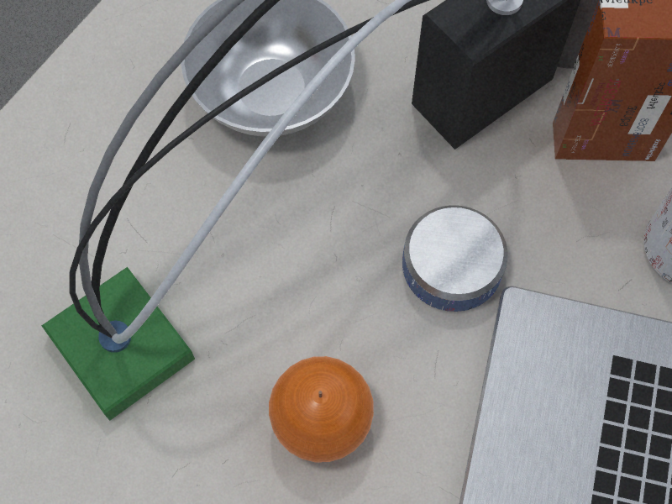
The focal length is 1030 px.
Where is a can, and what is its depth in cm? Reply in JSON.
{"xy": [454, 258], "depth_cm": 83.8}
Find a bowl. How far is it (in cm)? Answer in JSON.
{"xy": [265, 55], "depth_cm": 95.1}
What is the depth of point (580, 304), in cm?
84.7
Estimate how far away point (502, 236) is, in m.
0.849
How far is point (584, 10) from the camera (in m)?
0.871
